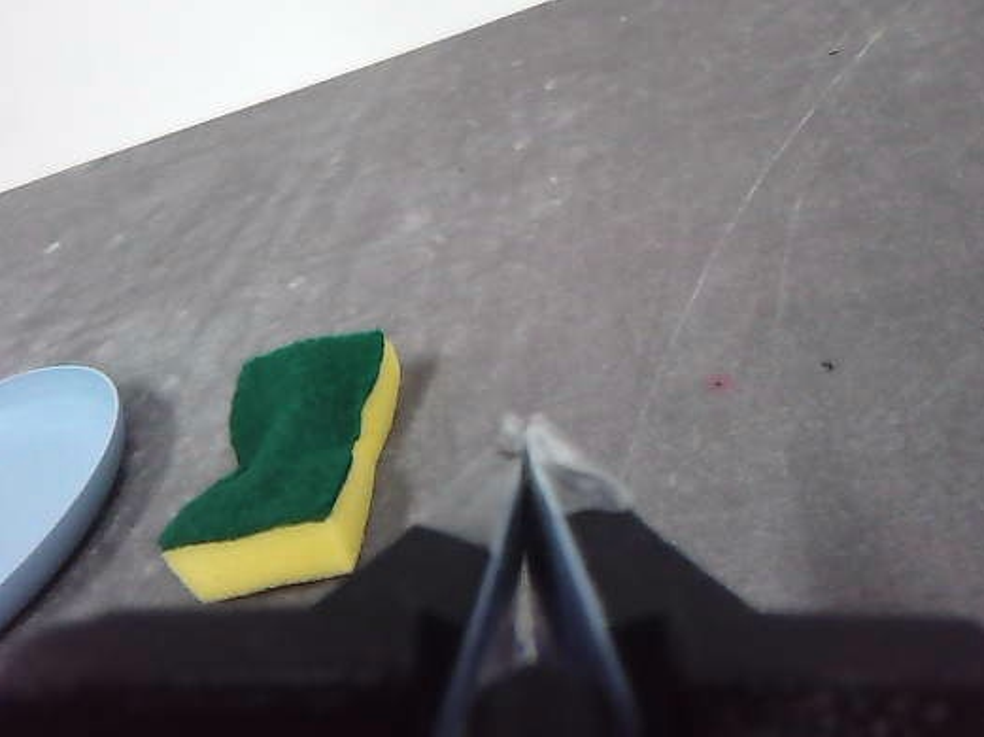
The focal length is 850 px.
Lengthwise, the cloth comes in at around 11 centimetres.
The camera sees the cloth at a depth of 29 centimetres.
